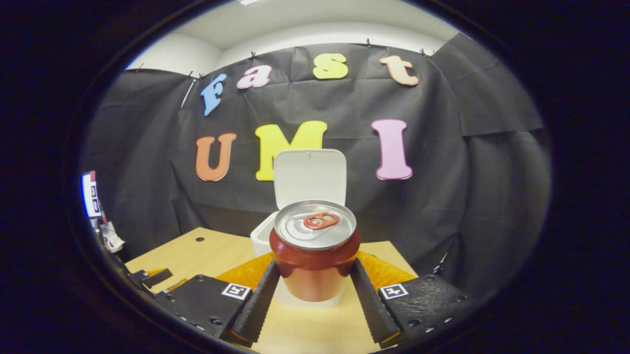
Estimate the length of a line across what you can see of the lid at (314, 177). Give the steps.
True span ≈ 19.1 cm
Opposite edges: (274, 179), (346, 177)
Apparent span = sqrt((346 - 274)^2 + (179 - 177)^2) = 72 px
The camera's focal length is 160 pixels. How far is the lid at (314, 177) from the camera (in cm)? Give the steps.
Distance = focal length * true span / apparent span = 160 * 19.1 / 72 = 42.4 cm
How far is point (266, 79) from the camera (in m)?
0.696
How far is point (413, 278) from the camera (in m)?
0.071
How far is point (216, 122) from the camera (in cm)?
73.0
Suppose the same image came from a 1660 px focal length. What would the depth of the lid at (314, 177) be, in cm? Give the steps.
Distance = focal length * true span / apparent span = 1660 * 19.1 / 72 = 440.4 cm
